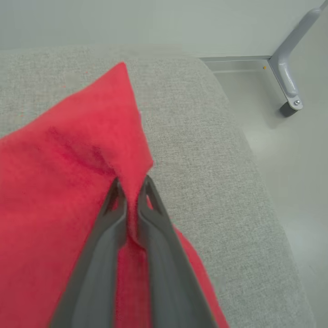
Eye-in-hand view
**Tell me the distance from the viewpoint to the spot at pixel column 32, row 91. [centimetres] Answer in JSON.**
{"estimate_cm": 20.3}

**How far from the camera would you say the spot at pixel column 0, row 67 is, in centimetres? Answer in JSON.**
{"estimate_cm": 20.1}

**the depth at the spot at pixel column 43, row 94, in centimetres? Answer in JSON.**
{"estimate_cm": 20.5}

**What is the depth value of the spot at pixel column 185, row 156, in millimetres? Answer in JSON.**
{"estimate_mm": 224}

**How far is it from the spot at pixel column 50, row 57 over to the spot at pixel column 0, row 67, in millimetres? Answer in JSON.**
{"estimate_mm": 52}

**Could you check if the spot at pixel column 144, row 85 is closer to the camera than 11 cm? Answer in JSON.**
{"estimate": false}

